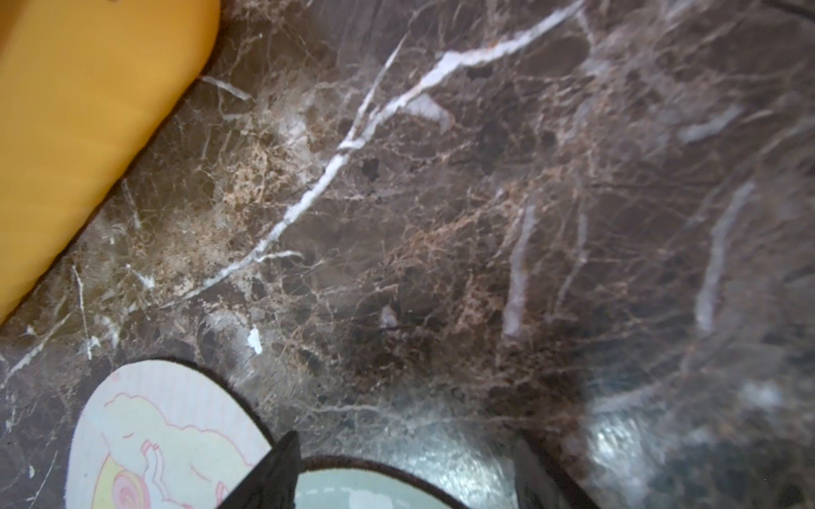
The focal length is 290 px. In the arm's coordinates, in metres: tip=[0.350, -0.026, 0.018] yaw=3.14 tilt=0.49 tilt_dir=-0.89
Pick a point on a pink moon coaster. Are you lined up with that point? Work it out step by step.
Pink moon coaster: pixel (168, 442)
Going straight down, the gripper lands at: (429, 395)
Offset right in the image ≈ -0.138 m
Offset up in the image ≈ -0.047 m
Image right, in the arm's axes = (cos(yaw), sin(yaw)) = (cos(3.14), sin(3.14)) = (-1.000, 0.002)
Image up, in the arm's axes = (-sin(yaw), cos(yaw)) = (-0.002, -1.000)
Move = offset right * image right + offset up * image up = -0.138 * (-1.000, 0.002) + (-0.047) * (-0.002, -1.000) = (0.138, 0.047) m
Goal = tip + move = (0.350, -0.026) + (0.138, 0.047) = (0.488, 0.021) m
Distance to move = sqrt(0.138^2 + 0.047^2) = 0.146 m
Lined up (within 0.02 m)? 0.146 >= 0.02, so no
